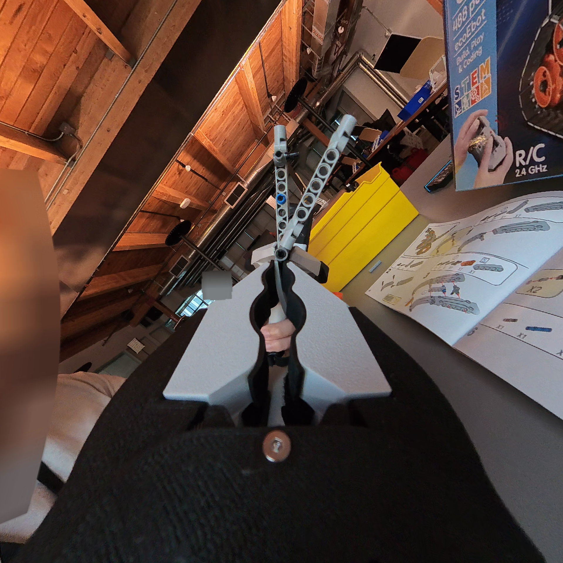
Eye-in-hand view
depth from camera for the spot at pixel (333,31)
roughly 4.27 m
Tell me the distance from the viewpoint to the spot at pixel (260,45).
roughly 4.26 m
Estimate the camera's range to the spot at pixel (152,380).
roughly 0.07 m
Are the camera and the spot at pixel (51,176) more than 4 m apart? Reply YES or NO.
NO
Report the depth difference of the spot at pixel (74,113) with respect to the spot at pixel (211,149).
roughly -2.07 m
